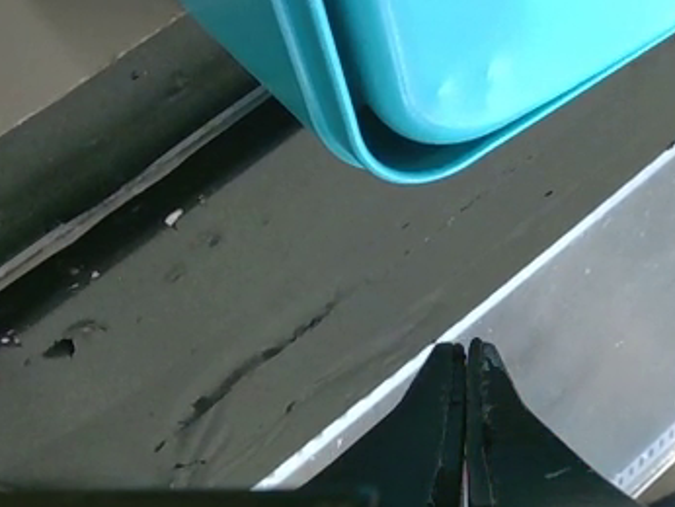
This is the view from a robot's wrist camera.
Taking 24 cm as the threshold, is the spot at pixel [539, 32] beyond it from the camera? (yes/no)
no
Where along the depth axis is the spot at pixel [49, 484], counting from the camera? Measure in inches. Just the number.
8.3
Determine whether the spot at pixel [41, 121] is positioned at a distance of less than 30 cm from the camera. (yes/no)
yes
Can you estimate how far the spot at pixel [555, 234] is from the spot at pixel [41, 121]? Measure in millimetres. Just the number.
179
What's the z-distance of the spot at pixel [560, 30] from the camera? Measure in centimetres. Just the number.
10.6
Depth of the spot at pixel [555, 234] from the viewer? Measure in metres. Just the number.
0.277
